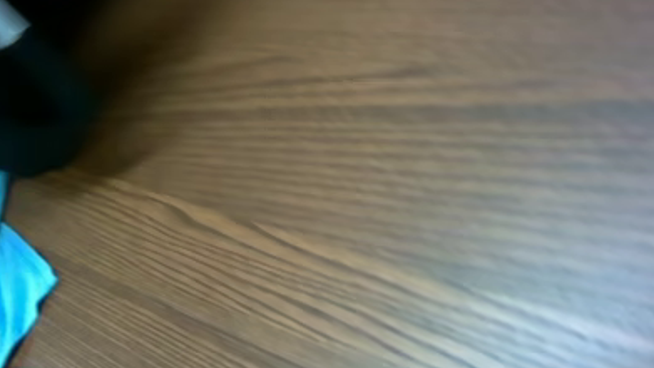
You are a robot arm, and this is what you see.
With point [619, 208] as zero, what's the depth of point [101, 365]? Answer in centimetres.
8.8 cm.
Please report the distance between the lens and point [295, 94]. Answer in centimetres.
37.8 cm.
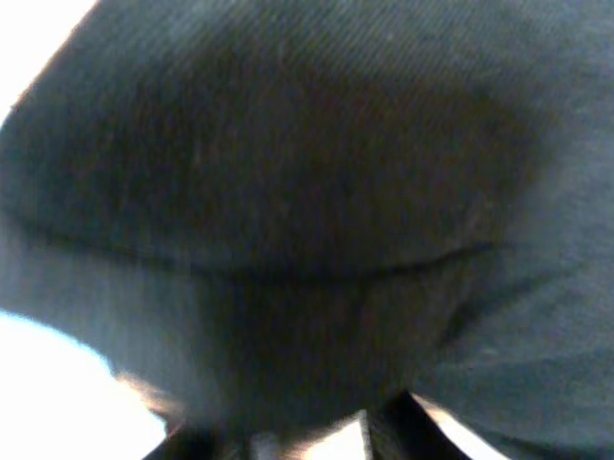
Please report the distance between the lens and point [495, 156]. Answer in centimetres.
11.2 cm.
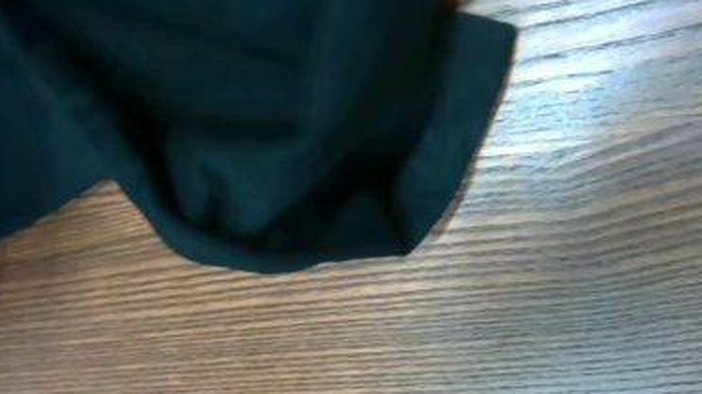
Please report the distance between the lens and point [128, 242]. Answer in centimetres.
26.7 cm.
